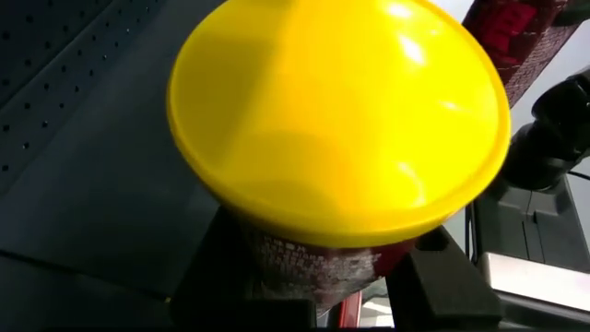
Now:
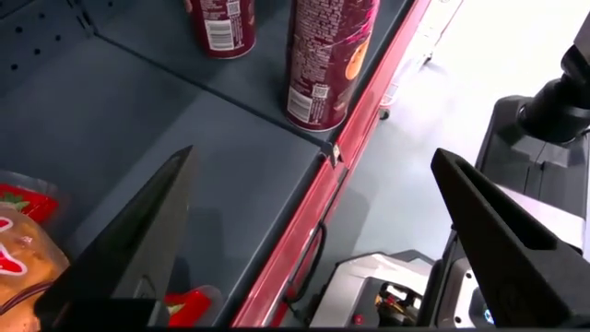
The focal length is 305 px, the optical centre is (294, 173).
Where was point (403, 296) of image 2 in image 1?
out of view
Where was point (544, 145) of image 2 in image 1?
[530, 194]
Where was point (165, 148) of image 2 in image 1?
out of view
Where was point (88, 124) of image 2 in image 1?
out of view
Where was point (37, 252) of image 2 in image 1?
out of view
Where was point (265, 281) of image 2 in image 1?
out of view
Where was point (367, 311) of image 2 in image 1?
out of view
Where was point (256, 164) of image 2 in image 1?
out of view
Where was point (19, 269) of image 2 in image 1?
out of view
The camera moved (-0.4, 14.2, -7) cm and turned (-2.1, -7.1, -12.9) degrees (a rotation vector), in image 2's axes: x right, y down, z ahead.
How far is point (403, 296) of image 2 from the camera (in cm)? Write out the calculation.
In image 1: out of view, so can't triangulate
Depth ≈ 100.0 cm
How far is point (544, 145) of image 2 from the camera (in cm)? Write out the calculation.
In image 1: (530, 194)
Lens distortion: small
Corrected for the turn = (530, 194) rotated by (2.1, 7.1, 12.9) degrees = (584, 247)
Disparity in y = 247 - 145 = 102 px
Pixels from centre = 247 - 173 = 74 px
Depth = (focal length · move down - pixels from centre · move ahead) / disparity = (305 · 14.2 - 74 · (-7)) / 102 = (4331 - (-518)) / 102 = 4849 / 102 = 47.5 cm
